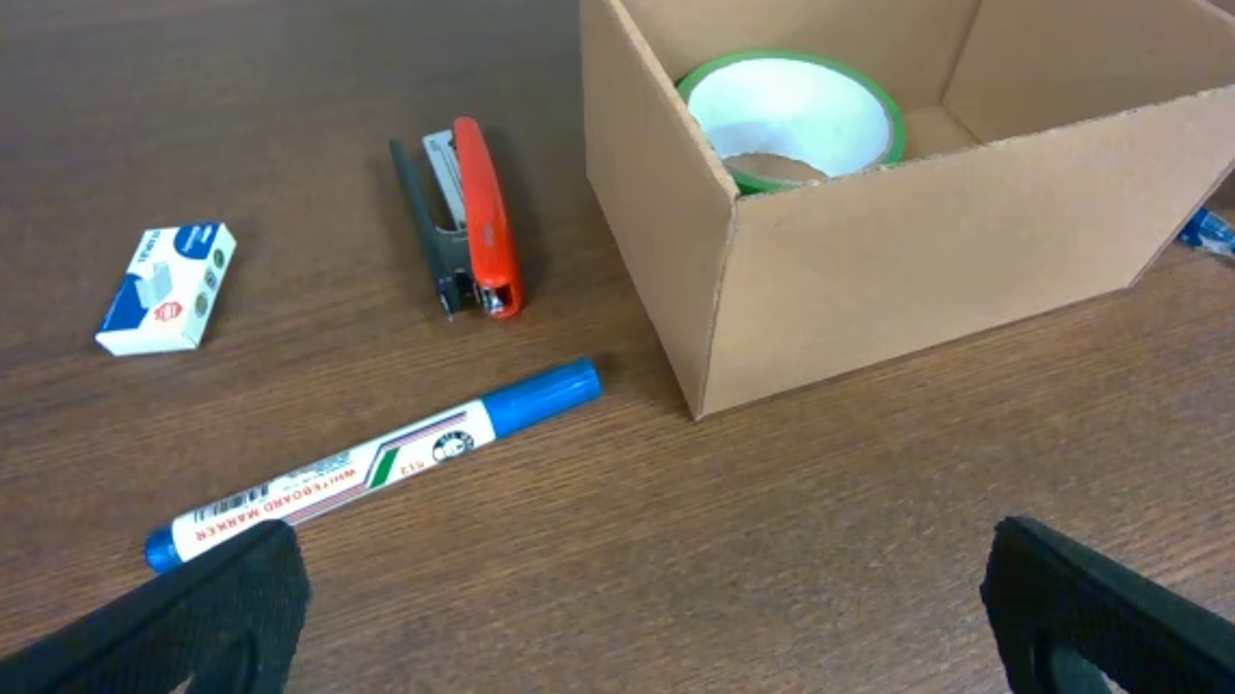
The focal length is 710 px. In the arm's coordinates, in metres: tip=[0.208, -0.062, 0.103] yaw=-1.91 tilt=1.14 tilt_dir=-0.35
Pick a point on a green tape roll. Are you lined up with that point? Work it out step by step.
Green tape roll: at (779, 102)
Where the gripper would land if lowered vertically: below the image
Gap right in the image: about 0.051 m
Gap up in the image: about 0.207 m
Image right, in the arm's axes = (cos(yaw), sin(yaw)) = (cos(-1.91), sin(-1.91)) = (-0.333, -0.943)
Image up, in the arm's axes = (-sin(yaw), cos(yaw)) = (0.943, -0.333)
Move = gap right * image right + gap up * image up = 0.051 * (-0.333, -0.943) + 0.207 * (0.943, -0.333) = (0.178, -0.117) m
Target = tip + move = (0.208, -0.062) + (0.178, -0.117) = (0.386, -0.179) m
Length of the move = sqrt(0.178^2 + (-0.117)^2) = 0.213 m
Lined up (within 0.02 m)? 0.213 >= 0.02, so no
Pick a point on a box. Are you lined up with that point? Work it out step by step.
Box: at (174, 275)
Where the gripper would land if lowered vertically: below the image
Gap right in the image: about -0.172 m
Gap up in the image: about 0.134 m
Image right, in the arm's axes = (cos(yaw), sin(yaw)) = (cos(-1.91), sin(-1.91)) = (-0.333, -0.943)
Image up, in the arm's axes = (-sin(yaw), cos(yaw)) = (0.943, -0.333)
Move = gap right * image right + gap up * image up = -0.172 * (-0.333, -0.943) + 0.134 * (0.943, -0.333) = (0.184, 0.118) m
Target = tip + move = (0.208, -0.062) + (0.184, 0.118) = (0.392, 0.056) m
Length of the move = sqrt(0.184^2 + 0.118^2) = 0.219 m
Lined up (within 0.02 m)? 0.219 >= 0.02, so no
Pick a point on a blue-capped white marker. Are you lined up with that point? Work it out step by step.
Blue-capped white marker: at (386, 459)
Where the gripper would land if lowered vertically: below the image
Gap right in the image: about -0.079 m
Gap up in the image: about 0.064 m
Image right, in the arm's axes = (cos(yaw), sin(yaw)) = (cos(-1.91), sin(-1.91)) = (-0.333, -0.943)
Image up, in the arm's axes = (-sin(yaw), cos(yaw)) = (0.943, -0.333)
Move = gap right * image right + gap up * image up = -0.079 * (-0.333, -0.943) + 0.064 * (0.943, -0.333) = (0.087, 0.053) m
Target = tip + move = (0.208, -0.062) + (0.087, 0.053) = (0.295, -0.009) m
Length of the move = sqrt(0.087^2 + 0.053^2) = 0.102 m
Lined up (within 0.02 m)? 0.102 >= 0.02, so no
